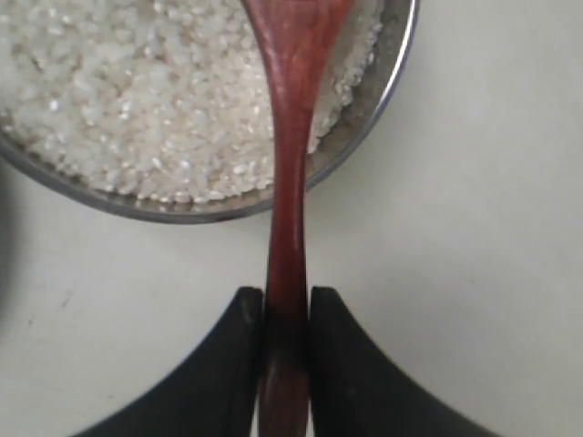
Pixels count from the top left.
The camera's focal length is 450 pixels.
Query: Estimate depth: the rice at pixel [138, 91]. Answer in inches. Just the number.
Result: 4.8
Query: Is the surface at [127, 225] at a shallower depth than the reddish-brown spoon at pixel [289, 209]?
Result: no
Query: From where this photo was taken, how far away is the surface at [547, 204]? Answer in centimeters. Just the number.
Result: 31.3
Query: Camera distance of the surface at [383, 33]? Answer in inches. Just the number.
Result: 5.9
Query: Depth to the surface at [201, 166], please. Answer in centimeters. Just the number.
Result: 13.3
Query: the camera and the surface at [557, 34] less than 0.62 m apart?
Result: yes
